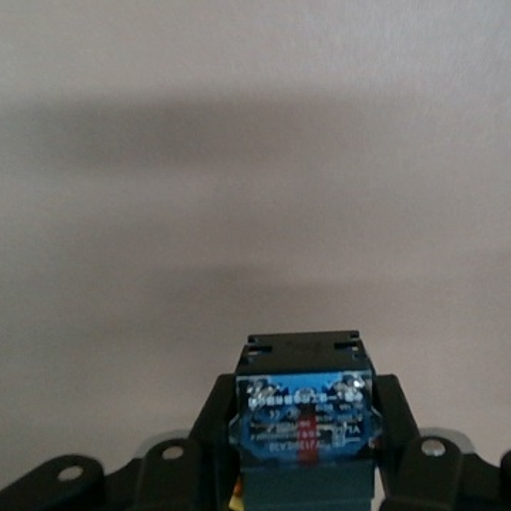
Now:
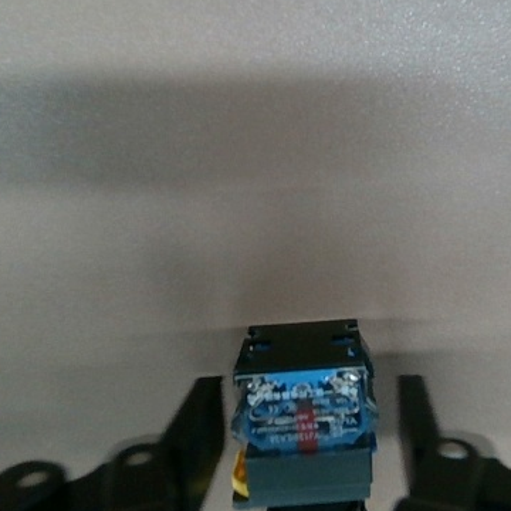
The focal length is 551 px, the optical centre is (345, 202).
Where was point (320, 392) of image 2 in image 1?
moved
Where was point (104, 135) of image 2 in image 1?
[201, 123]
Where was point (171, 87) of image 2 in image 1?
[242, 94]
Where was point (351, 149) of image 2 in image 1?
[352, 132]
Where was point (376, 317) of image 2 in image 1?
[368, 239]
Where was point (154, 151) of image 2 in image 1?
[231, 133]
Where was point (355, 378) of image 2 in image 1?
moved
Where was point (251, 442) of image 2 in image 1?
moved
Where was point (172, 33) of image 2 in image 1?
[244, 61]
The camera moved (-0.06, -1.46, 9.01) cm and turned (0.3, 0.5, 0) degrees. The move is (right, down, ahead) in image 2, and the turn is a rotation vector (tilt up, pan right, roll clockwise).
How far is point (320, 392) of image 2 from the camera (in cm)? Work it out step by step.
In image 1: it moved, so can't triangulate
Depth ≈ 13.1 cm
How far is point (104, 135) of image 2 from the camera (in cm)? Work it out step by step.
In image 1: (201, 123)
Lens distortion: small
Without the rotation = (201, 123) rotated by (-0.3, -0.5, 0) degrees = (196, 126)
Disparity in x = 196 - 104 = 92 px
Pixels from centre = 196 - 345 = -149 px
Depth = (focal length × move right - pixels from centre × move ahead) / disparity = (551 × (-0.06) - (-149) × 9.01) / 92 = (-33.06 - (-1342.49)) / 92 = 1309.43 / 92 = 14.2 cm
